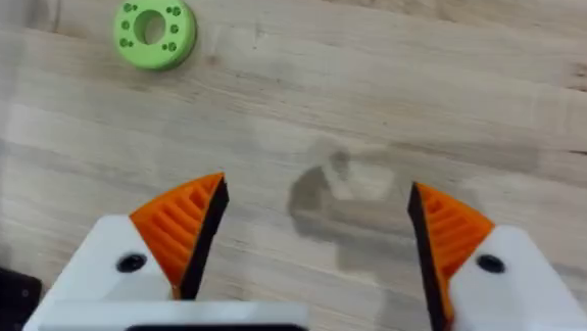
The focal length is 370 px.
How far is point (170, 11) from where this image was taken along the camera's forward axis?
0.411 metres

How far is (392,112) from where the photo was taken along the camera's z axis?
15.23 inches

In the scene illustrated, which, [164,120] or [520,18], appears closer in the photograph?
[520,18]

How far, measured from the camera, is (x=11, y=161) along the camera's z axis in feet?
1.511

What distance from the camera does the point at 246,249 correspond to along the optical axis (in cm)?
41.5

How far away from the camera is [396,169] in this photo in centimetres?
38.7

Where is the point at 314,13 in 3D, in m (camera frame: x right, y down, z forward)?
(0.023, -0.164, 0.398)

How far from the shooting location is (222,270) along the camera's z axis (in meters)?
0.420

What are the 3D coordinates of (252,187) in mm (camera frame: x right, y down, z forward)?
(-45, 24, 413)

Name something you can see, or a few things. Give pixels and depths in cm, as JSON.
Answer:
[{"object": "disc", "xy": [155, 29], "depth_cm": 42.5}]

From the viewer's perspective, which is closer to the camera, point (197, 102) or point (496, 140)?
point (496, 140)

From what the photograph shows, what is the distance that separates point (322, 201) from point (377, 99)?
12.3 cm

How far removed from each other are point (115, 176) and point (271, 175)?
0.184 m

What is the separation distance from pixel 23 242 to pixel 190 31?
324 millimetres

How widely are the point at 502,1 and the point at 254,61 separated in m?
0.263

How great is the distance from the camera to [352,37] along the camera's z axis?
1.287ft

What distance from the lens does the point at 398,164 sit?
0.387 meters
